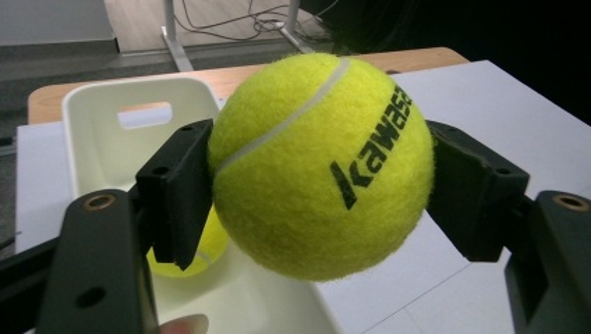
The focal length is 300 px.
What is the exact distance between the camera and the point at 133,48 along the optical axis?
5.493 feet

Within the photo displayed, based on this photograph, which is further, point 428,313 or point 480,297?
point 480,297

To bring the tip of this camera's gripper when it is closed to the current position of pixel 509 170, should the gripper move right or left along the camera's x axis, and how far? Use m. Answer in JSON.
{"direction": "right", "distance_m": 0.049}

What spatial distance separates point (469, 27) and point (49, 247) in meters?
1.61

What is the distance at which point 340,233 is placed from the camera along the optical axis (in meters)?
0.08

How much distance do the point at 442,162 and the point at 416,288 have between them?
0.666ft

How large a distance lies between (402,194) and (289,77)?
0.04 meters

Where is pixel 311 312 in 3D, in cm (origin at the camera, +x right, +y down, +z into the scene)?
(0.8, 7.4, 15.3)

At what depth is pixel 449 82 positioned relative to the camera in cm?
54.7

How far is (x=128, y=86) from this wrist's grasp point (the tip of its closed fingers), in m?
0.18

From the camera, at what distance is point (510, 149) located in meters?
0.44

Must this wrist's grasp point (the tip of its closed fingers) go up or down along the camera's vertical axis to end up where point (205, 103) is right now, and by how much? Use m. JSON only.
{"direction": "up", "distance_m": 0.047}

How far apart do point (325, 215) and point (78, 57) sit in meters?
1.91

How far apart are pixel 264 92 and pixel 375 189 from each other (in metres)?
0.04

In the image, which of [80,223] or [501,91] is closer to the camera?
[80,223]

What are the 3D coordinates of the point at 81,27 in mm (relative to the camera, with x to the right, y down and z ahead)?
(-1037, -681, 1454)

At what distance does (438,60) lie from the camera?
66.5 cm

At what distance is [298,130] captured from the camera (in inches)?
2.94

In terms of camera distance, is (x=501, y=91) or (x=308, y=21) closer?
(x=501, y=91)

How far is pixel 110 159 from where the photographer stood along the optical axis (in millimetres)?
256

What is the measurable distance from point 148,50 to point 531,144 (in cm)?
181.7

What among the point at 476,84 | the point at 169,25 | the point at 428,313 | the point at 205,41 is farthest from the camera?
the point at 205,41

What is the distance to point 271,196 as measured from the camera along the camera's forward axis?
77 millimetres

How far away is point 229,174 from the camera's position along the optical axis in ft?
0.27

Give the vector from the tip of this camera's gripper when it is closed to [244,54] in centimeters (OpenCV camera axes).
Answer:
(-31.9, -69.1, 175.8)

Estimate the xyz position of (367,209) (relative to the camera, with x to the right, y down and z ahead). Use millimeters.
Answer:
(18, 11, 76)

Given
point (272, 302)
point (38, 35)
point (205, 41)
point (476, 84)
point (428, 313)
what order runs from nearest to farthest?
1. point (272, 302)
2. point (428, 313)
3. point (476, 84)
4. point (38, 35)
5. point (205, 41)
